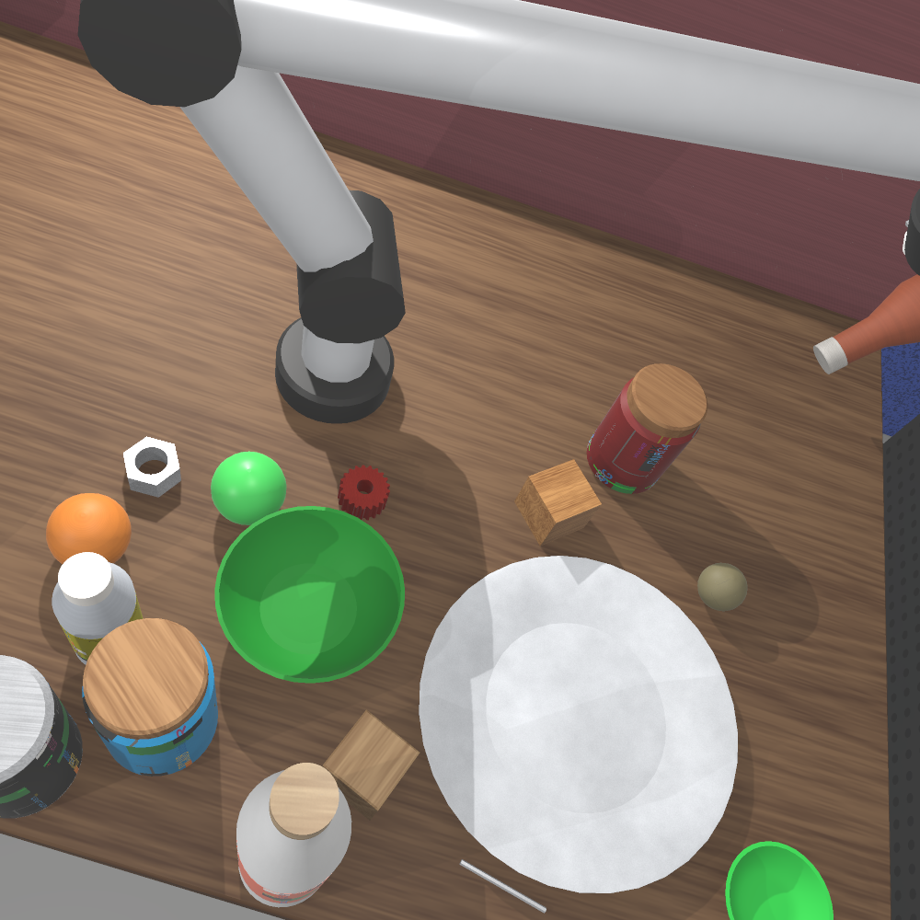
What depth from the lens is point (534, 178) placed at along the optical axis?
2.978 feet

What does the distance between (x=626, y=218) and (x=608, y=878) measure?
632 millimetres

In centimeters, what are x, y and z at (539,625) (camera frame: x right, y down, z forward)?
(6.3, 13.1, 69.4)

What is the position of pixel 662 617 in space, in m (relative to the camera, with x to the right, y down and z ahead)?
(0.164, 0.128, 0.709)

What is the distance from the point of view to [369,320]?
0.646 metres

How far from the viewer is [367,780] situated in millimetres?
570

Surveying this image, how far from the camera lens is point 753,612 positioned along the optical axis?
29.36 inches

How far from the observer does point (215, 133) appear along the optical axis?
0.502 m

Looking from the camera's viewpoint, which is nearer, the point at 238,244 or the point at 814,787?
the point at 814,787

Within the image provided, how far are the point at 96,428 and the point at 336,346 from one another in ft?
0.676

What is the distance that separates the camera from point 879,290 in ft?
3.006

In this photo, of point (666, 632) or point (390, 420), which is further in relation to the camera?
point (390, 420)

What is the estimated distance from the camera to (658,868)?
1.998 feet

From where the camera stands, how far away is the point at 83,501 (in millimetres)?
615

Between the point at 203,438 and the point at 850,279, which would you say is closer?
the point at 203,438

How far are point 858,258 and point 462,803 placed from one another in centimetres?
66.3

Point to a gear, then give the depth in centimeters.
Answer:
(367, 485), 71.6 centimeters

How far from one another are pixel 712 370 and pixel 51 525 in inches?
24.13
